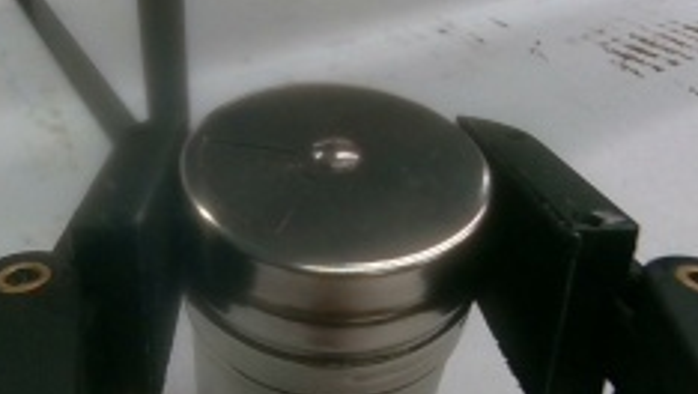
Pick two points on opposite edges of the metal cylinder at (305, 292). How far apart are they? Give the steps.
Physical span: about 2.9 cm
Edges: (189, 292), (457, 292)
Span in the image = 457 - 189 = 268 px
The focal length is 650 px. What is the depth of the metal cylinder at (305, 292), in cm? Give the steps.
Depth = focal length * physical span / span in the image = 650 * 2.9 / 268 = 7.0 cm
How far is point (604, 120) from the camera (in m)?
0.239
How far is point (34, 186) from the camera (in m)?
0.202
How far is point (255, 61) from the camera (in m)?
0.270
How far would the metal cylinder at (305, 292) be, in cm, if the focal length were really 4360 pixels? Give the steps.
Depth = focal length * physical span / span in the image = 4360 * 2.9 / 268 = 47.2 cm
